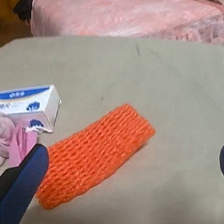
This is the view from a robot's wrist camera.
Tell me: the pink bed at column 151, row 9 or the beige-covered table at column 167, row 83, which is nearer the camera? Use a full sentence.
From the camera's viewpoint, the closer of the pink bed at column 151, row 9 and the beige-covered table at column 167, row 83 is the beige-covered table.
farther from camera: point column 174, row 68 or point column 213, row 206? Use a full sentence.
Out of point column 174, row 68 and point column 213, row 206, the one further from the camera is point column 174, row 68.
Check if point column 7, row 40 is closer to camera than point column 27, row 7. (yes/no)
no
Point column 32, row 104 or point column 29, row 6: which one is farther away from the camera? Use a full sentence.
Of point column 32, row 104 and point column 29, row 6, the more distant from the viewpoint is point column 29, row 6.
